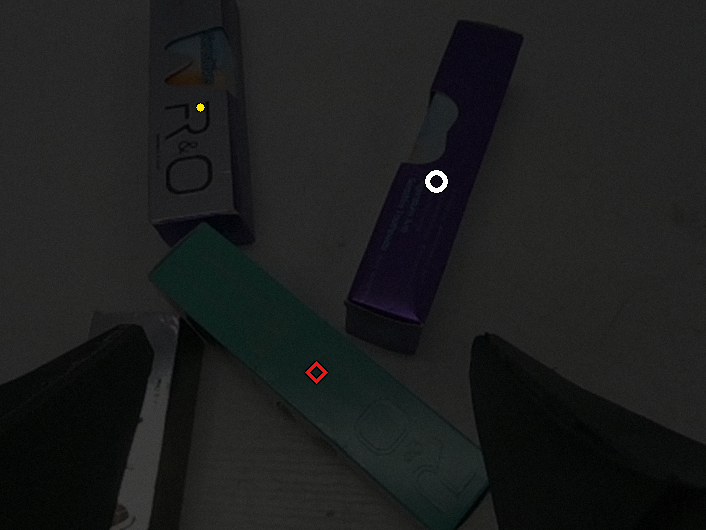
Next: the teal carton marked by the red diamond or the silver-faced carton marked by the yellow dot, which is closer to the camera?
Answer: The teal carton.
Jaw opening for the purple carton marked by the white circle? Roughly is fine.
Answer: 4 centimetres.
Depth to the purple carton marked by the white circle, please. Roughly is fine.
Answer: 33 centimetres.
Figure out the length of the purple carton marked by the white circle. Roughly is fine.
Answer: 19 centimetres.
